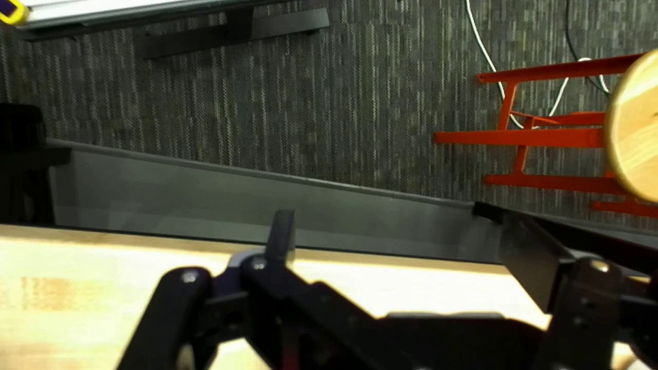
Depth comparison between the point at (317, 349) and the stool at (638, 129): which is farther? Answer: the stool at (638, 129)
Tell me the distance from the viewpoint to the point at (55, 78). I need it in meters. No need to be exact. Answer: around 1.13 metres
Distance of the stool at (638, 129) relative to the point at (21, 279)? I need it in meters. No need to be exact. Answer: around 0.98 metres
